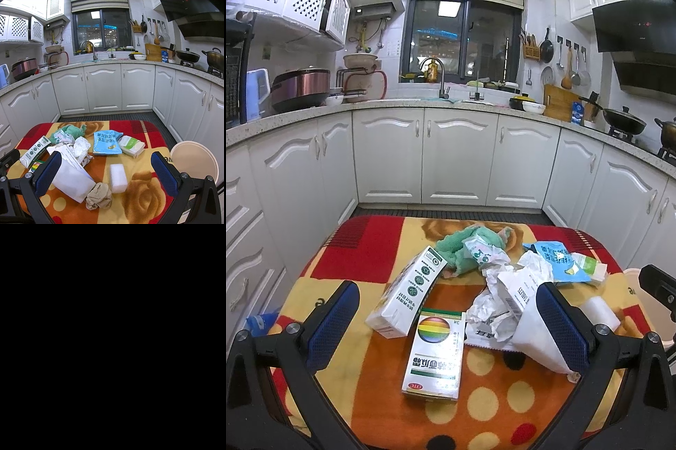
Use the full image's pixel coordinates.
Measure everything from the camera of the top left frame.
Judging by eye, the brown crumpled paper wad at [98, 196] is 5.7 inches from the camera.
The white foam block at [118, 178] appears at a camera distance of 7.1 inches.
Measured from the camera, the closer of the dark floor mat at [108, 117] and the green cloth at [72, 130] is the green cloth.
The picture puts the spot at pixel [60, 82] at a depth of 49.5 inches.
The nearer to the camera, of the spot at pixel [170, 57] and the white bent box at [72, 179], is the white bent box at [72, 179].
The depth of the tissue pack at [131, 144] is 11.3 inches.
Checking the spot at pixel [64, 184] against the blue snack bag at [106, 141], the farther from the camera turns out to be the blue snack bag at [106, 141].
